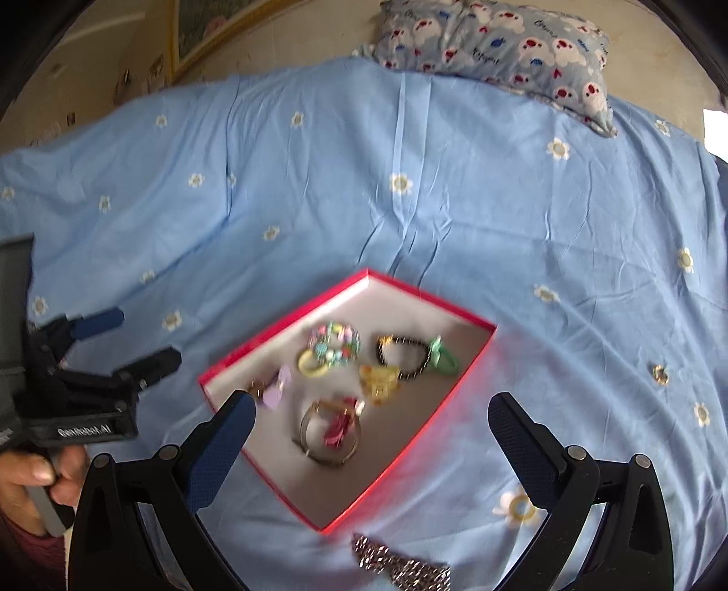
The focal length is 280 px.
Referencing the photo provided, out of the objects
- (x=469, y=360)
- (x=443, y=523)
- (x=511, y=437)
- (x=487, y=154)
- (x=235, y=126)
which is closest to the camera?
(x=511, y=437)

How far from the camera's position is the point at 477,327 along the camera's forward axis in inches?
12.70

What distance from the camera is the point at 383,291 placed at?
0.402 metres

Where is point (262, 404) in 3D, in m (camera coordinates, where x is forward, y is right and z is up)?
(0.264, -0.109, -0.097)

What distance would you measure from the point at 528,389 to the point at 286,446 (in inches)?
9.72

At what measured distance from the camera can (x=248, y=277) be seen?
0.496 meters

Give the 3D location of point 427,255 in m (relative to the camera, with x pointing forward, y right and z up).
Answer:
(0.465, 0.101, 0.094)

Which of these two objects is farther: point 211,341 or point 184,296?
point 184,296

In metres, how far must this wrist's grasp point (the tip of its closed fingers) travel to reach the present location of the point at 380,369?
0.143

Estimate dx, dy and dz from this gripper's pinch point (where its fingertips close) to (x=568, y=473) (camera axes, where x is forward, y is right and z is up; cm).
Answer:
(-7.7, 5.4, -0.9)

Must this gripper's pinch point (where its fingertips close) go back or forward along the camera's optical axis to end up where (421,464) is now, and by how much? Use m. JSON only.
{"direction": "forward", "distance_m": 0.080}

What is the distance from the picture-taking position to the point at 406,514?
0.174 meters

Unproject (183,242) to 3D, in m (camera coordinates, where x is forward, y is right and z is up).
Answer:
(0.613, -0.492, 0.183)

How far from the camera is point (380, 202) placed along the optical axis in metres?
0.509

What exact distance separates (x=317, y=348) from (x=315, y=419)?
9.0 centimetres

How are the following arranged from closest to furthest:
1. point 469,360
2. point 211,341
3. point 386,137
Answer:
point 469,360 < point 211,341 < point 386,137

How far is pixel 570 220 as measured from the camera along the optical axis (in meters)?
0.372

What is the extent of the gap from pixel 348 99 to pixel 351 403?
0.580 metres

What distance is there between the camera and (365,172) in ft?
1.664

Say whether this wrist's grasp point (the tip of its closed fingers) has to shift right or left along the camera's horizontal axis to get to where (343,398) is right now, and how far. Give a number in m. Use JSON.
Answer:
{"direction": "left", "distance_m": 0.026}

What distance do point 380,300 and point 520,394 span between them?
22.1 cm

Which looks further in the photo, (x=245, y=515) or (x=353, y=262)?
(x=353, y=262)

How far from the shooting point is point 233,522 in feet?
0.545

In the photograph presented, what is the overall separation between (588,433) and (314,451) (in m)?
0.266

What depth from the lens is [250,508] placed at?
0.178 metres

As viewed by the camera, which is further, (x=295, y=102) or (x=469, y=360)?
(x=295, y=102)

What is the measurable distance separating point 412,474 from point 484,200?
0.445m
